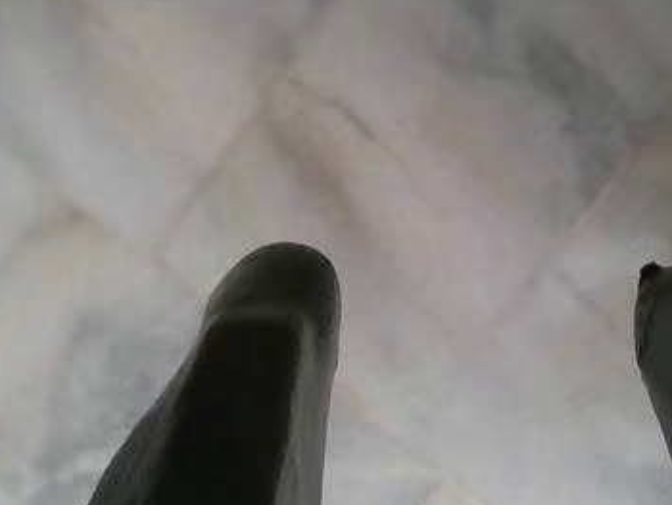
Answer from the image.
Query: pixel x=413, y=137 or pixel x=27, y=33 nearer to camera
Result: Closer: pixel x=413, y=137
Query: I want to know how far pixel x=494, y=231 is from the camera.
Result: 65.6cm from the camera.
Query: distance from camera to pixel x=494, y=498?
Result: About 65.7cm from the camera.
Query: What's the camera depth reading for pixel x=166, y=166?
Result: Looks like 72.6cm.
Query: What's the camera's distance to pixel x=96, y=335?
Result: 74.4cm or so.
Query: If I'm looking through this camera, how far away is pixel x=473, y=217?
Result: It's about 66.0cm away.
